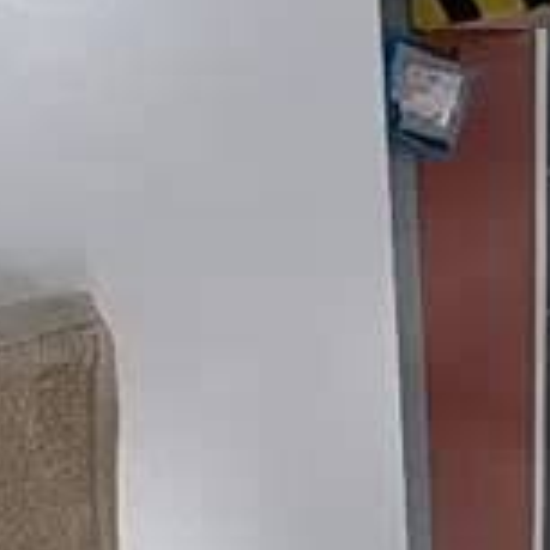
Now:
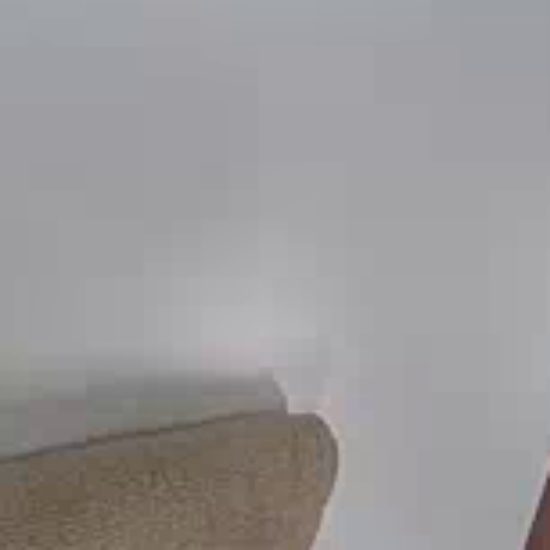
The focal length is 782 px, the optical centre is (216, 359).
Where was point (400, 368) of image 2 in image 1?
out of view
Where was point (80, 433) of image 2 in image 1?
out of view
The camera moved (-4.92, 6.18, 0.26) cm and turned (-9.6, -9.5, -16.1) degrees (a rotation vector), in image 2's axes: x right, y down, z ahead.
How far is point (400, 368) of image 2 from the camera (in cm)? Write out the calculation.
Match in image 1: out of view, so can't triangulate
Depth by eye ≈ 35.6 cm
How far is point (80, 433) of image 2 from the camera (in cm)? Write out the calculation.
Match in image 1: out of view, so can't triangulate
Depth by eye ≈ 27.0 cm
